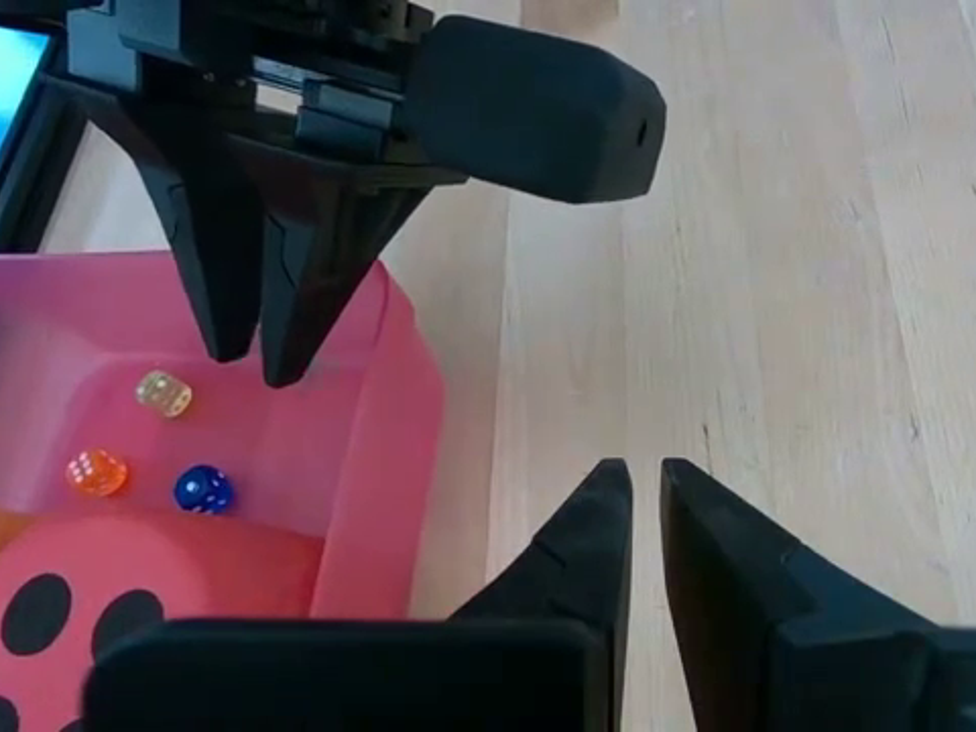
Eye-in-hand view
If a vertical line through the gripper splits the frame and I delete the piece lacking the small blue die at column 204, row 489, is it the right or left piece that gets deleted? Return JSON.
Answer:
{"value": "right"}
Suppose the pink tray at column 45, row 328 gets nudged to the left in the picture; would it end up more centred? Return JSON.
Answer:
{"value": "no"}
